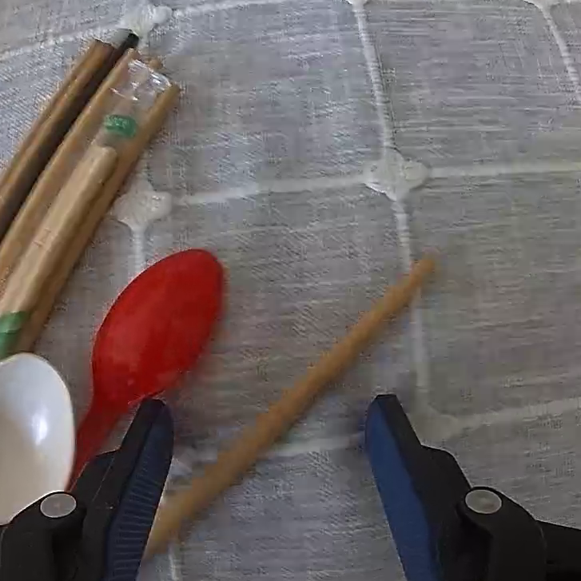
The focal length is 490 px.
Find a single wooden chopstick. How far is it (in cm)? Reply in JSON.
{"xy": [309, 395], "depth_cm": 12.3}
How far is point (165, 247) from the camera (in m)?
0.13
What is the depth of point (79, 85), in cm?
13.9
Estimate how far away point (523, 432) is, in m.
0.12
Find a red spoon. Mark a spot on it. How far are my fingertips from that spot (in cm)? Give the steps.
Where the fingertips would meet: at (276, 420), depth ≈ 12.9 cm
Red spoon: at (157, 331), depth ≈ 11.9 cm
Forward = object depth - fingertip depth = 11.9 - 12.9 = -1.0 cm
Right of the fingertips ≈ -2.9 cm
Down from the fingertips ≈ -2.5 cm
Total distance = √(forward² + right² + down²) = √((-1.0)² + (-2.9)² + (-2.5)²) = 4.0 cm
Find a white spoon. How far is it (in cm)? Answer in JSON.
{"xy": [17, 435], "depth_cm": 11.6}
